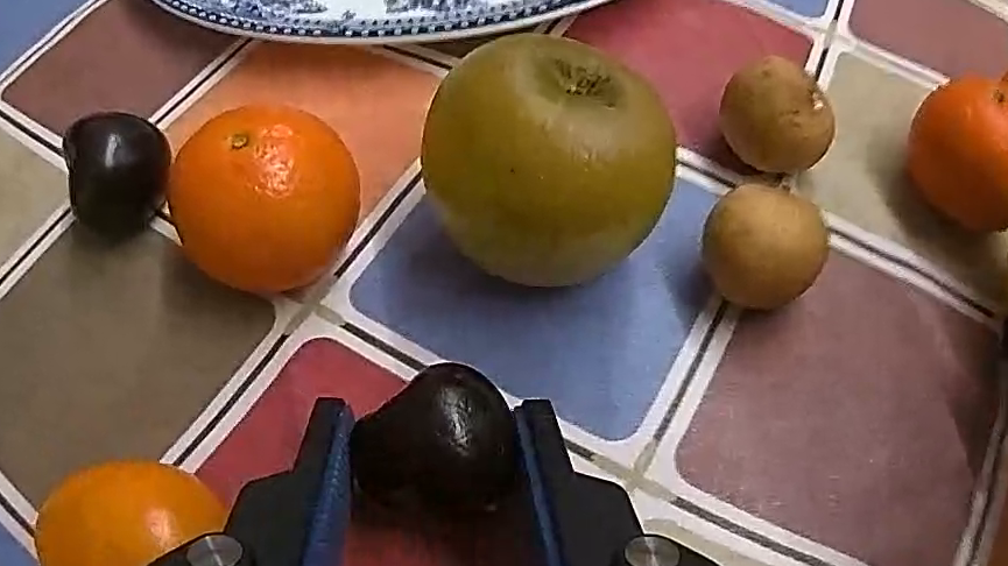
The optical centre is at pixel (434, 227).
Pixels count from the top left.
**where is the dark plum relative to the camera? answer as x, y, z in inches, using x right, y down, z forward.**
-2.8, -0.6, 6.0

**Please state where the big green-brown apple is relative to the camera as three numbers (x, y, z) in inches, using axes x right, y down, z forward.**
0.8, -0.5, 4.7

